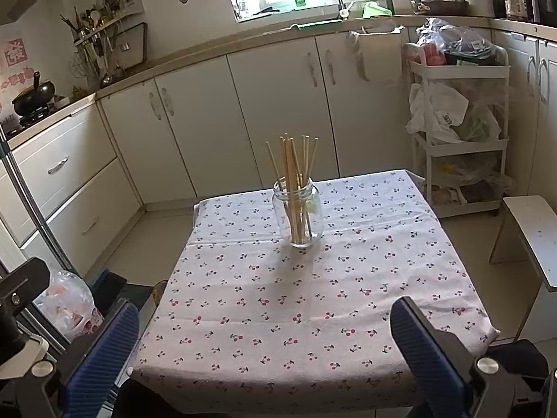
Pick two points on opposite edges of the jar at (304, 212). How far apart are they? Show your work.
Physical size ≈ 8.6 cm
Endpoints: (276, 216), (321, 210)
Apparent size = √((321 - 276)² + (216 - 210)²) = 45 px
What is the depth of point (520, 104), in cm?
77.3
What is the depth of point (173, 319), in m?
0.48
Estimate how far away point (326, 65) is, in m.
1.11
